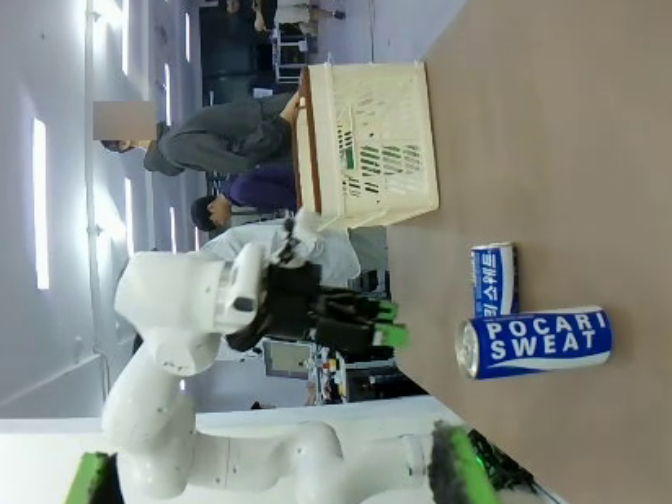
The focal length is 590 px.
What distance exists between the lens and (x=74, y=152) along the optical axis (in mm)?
3755

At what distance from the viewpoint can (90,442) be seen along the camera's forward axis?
1.992m

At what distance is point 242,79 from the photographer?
644.4 cm

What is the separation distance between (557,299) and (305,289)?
282 mm

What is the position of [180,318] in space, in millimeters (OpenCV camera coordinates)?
(-179, 76, 653)

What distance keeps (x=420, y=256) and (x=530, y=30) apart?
0.592m

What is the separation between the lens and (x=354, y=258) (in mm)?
2338

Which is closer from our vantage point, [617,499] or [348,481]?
[617,499]

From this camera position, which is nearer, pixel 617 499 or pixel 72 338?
pixel 617 499

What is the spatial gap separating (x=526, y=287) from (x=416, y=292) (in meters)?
0.495

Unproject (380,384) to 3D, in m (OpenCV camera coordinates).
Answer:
(0.288, 0.824, 3.591)

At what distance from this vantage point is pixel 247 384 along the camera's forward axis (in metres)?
4.830

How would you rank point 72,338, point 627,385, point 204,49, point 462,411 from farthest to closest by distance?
point 204,49 > point 72,338 > point 462,411 > point 627,385

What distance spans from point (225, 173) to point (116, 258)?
2.755 meters

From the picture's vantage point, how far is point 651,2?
0.365 metres

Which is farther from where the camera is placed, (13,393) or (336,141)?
(13,393)

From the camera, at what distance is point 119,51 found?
473.3cm

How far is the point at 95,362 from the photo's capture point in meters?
3.865

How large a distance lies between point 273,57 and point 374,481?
5.997 metres

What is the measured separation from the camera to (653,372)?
0.406 m

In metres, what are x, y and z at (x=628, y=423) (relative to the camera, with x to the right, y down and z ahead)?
(0.251, 0.140, 0.438)

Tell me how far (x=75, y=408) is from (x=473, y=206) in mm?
3378

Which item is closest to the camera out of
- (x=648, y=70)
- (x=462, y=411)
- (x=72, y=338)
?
(x=648, y=70)
